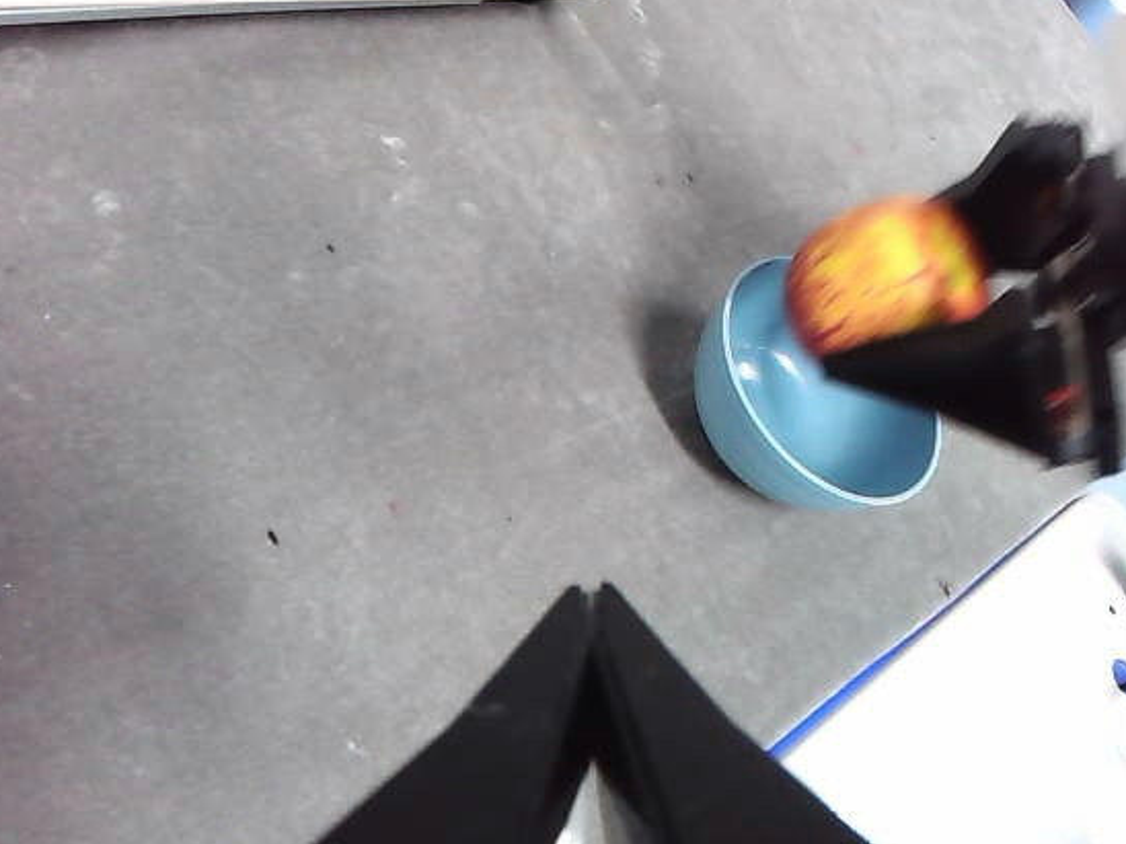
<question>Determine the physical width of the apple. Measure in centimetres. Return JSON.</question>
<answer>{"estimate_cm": 4.9}</answer>
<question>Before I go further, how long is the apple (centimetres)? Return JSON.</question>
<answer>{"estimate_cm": 6.9}</answer>
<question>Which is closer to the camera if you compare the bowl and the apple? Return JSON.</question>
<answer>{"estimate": "apple"}</answer>
